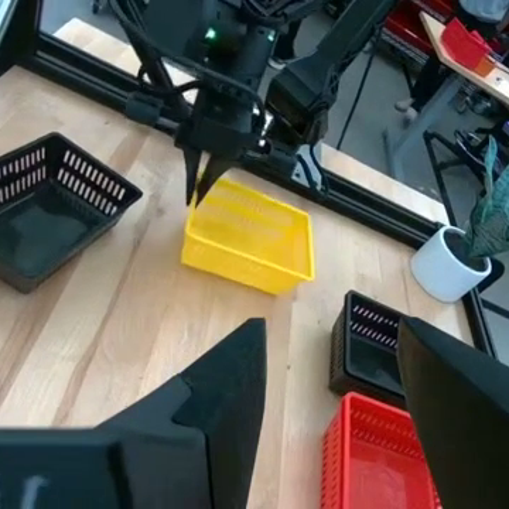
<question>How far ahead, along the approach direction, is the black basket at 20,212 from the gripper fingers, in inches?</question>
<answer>13.2 in or so.</answer>
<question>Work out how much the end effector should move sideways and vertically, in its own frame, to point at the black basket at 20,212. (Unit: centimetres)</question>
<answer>It's 27.1 cm to the left and 5.9 cm down.</answer>
